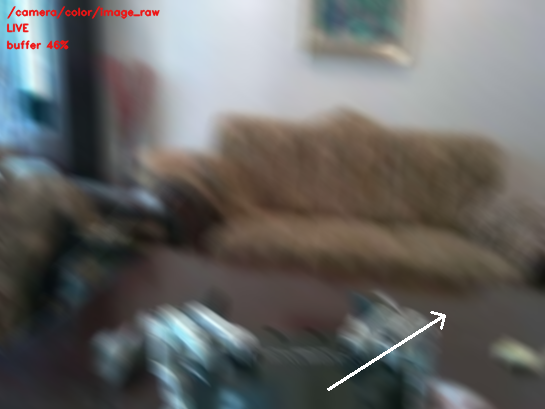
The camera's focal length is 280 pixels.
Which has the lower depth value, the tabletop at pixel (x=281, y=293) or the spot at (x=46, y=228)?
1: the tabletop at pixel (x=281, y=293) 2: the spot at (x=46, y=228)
1
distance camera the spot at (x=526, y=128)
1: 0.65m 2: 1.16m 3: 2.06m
3
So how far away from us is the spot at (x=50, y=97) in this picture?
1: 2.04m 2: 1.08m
1
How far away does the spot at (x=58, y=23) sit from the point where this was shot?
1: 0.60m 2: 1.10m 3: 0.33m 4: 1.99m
4
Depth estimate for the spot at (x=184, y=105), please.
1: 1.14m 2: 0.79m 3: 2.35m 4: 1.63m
3
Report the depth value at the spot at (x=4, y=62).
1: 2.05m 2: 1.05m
1
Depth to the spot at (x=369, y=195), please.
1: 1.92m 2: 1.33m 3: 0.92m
1
